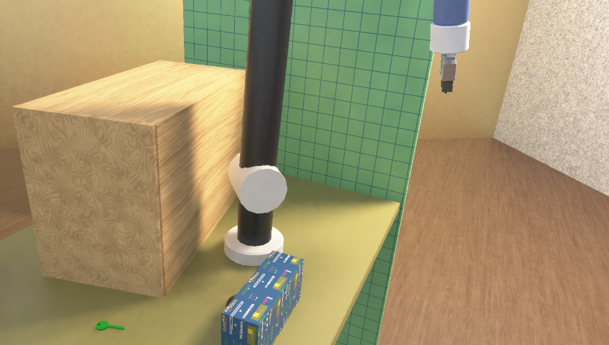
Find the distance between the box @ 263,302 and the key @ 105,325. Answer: about 28.1 cm
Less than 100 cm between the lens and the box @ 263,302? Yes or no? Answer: yes
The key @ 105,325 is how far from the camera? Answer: about 74.6 cm
